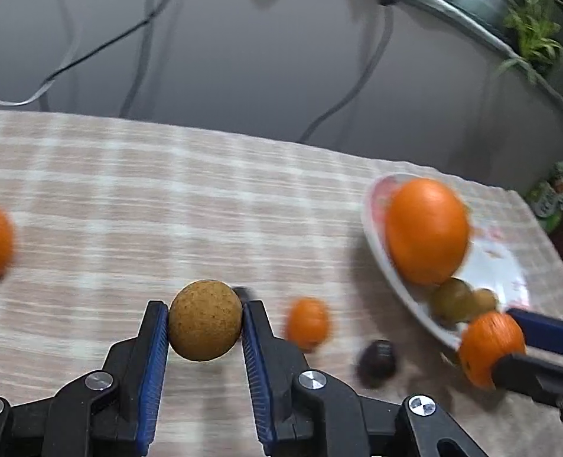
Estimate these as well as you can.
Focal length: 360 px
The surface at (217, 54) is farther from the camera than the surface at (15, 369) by 11.2 inches.
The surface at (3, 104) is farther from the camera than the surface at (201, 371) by 7.2 inches.
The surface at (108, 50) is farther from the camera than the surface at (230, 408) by 7.9 inches.
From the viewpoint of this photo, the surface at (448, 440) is 2.4 inches away.
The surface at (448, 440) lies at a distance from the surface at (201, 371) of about 5.0 inches.
